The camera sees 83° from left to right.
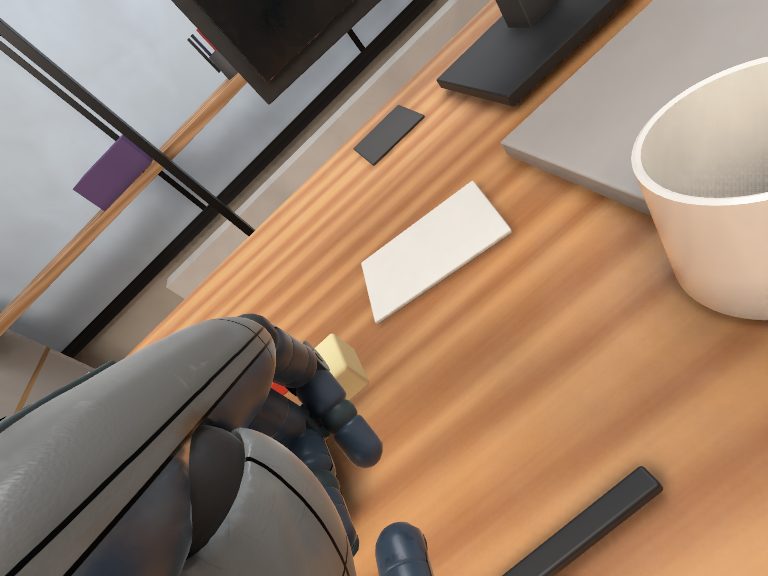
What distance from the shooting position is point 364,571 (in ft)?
0.920

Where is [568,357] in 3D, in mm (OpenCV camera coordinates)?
(118, 45, 279)

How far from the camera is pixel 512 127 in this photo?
46.7cm

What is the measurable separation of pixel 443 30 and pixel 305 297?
2046 mm

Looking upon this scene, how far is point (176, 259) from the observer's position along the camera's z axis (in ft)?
8.158

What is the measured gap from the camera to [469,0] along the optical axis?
6.799ft

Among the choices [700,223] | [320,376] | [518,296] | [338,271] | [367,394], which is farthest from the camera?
[338,271]

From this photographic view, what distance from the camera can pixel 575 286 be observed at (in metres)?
0.307

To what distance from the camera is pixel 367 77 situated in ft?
7.720

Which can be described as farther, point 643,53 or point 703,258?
point 643,53

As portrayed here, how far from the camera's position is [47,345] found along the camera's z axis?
7.937 feet

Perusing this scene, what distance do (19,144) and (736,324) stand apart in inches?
101.52

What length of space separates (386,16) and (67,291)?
2.192 metres

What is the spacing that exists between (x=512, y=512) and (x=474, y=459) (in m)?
0.039

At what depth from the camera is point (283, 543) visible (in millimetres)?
74

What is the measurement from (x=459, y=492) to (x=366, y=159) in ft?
1.623

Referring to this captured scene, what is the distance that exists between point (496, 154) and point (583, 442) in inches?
12.23

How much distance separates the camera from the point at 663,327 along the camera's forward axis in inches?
10.01

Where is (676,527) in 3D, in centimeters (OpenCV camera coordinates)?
(13.5, 11.0, 20.0)

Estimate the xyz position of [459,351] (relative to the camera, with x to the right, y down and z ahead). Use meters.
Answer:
(0.058, 0.049, 0.336)

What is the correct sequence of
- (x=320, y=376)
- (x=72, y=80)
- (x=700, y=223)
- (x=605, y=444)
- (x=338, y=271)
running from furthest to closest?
(x=72, y=80) → (x=338, y=271) → (x=605, y=444) → (x=700, y=223) → (x=320, y=376)

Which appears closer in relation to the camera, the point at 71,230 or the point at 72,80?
the point at 72,80

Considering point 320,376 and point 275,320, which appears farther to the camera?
point 275,320
